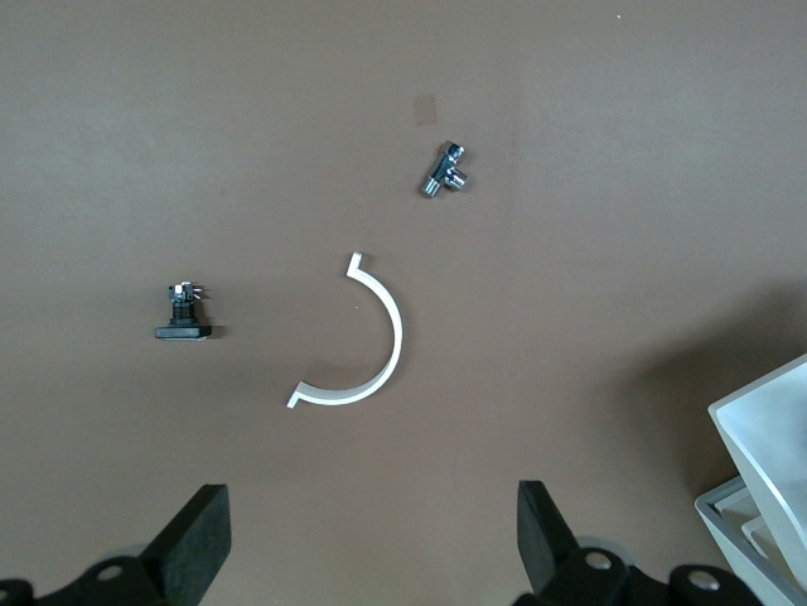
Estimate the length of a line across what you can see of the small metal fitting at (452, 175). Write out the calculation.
Real size ~ 3.7 cm
Opposite edges: (433, 165), (464, 182)
Size in pixels = sqrt((464 - 433)**2 + (182 - 165)**2) = 35 px
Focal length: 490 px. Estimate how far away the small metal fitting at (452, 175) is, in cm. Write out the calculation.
Distance from the camera = focal length * real size / size in pixels = 490 * 3.7 / 35 = 51.8 cm
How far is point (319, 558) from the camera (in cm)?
62.7
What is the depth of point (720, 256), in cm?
53.6
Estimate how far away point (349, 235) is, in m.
0.537
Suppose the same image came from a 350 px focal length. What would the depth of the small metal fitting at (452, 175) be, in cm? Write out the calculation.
Distance from the camera = focal length * real size / size in pixels = 350 * 3.7 / 35 = 37.0 cm
